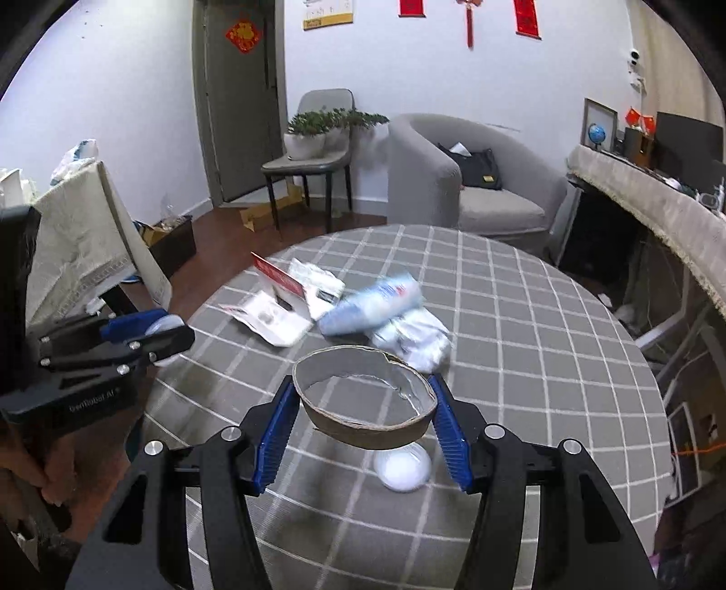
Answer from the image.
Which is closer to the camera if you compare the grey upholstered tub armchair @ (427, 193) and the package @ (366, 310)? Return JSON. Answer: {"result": "package"}
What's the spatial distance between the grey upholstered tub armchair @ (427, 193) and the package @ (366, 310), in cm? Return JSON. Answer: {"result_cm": 79.1}
